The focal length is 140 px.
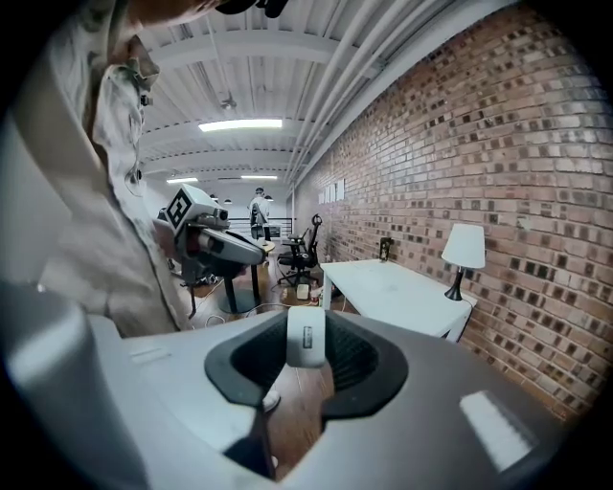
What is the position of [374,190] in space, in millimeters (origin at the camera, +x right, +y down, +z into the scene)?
(633, -497, 1309)

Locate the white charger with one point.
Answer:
(306, 340)

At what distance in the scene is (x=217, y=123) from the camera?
148.5 cm

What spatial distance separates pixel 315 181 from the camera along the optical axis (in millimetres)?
3349

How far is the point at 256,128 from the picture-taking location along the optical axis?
2186 mm

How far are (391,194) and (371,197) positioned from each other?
0.922ft

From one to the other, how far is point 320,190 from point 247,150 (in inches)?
108.68

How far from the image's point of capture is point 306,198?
4188 millimetres

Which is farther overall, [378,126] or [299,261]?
[299,261]

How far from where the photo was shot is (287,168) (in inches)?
170.69

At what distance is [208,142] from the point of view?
2922 mm

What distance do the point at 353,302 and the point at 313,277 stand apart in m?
1.966

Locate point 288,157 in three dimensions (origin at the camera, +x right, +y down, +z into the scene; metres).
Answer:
(-0.632, -2.581, 4.047)

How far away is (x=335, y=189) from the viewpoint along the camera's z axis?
7.288 ft

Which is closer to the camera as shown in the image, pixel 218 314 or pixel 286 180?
pixel 218 314

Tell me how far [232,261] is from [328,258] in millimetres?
2437

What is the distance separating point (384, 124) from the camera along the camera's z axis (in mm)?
1031
